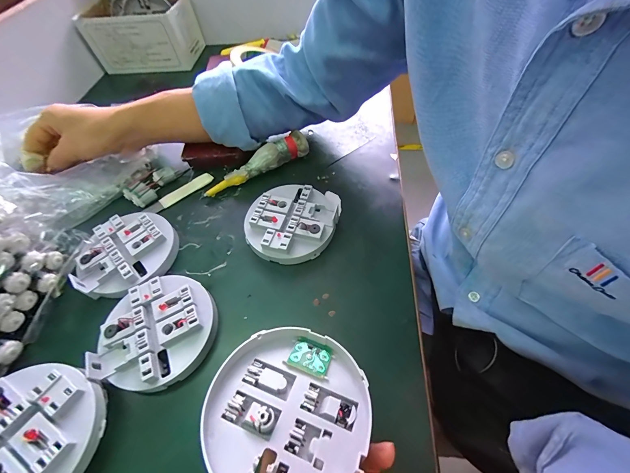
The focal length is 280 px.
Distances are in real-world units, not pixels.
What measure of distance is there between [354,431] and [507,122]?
216mm

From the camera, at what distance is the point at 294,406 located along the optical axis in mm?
188

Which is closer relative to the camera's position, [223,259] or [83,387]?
[83,387]

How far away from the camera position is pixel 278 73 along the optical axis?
0.342m

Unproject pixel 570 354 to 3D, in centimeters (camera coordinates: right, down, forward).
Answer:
(22.0, 10.2, 24.0)

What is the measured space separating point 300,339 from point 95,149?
349mm

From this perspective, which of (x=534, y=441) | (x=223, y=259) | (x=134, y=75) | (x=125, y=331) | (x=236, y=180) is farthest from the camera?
(x=134, y=75)

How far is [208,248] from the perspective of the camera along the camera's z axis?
12.70 inches

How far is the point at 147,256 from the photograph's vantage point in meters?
0.308

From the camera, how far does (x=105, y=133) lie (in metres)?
0.343

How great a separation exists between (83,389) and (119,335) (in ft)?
0.146

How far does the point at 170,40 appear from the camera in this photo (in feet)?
1.719

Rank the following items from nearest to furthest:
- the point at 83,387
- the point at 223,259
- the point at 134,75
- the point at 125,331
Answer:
the point at 83,387
the point at 125,331
the point at 223,259
the point at 134,75

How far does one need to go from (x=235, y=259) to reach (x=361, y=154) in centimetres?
22.6

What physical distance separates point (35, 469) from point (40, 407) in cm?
4.0

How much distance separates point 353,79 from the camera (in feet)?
1.030

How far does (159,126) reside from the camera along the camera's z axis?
364mm

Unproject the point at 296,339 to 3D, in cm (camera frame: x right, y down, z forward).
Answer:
(-1.4, 8.2, 22.2)

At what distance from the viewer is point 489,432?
274mm

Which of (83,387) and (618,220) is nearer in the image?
(618,220)

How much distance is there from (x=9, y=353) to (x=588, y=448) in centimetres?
44.9

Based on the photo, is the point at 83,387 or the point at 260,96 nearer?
the point at 83,387

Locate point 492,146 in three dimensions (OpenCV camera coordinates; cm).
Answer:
(11.7, -5.9, 18.3)
